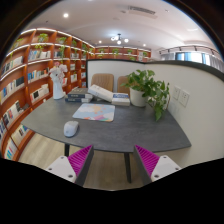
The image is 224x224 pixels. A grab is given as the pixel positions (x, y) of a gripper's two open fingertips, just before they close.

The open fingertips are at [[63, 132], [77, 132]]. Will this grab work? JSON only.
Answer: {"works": true}

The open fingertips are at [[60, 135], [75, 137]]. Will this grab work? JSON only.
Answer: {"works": false, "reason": "slips"}

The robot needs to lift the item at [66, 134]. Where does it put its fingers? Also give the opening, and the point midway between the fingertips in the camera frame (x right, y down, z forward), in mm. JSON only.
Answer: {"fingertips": [[63, 129], [78, 131]], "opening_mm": 90, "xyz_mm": [-205, 92, 390]}

